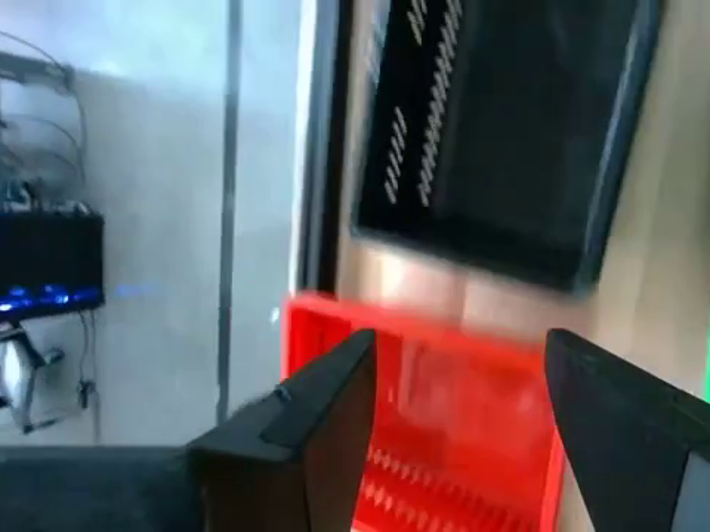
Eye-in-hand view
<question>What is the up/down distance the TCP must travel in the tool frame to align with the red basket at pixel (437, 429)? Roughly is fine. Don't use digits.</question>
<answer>fourteen centimetres down</answer>
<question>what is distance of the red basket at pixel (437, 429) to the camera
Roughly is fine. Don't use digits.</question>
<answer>thirty centimetres</answer>
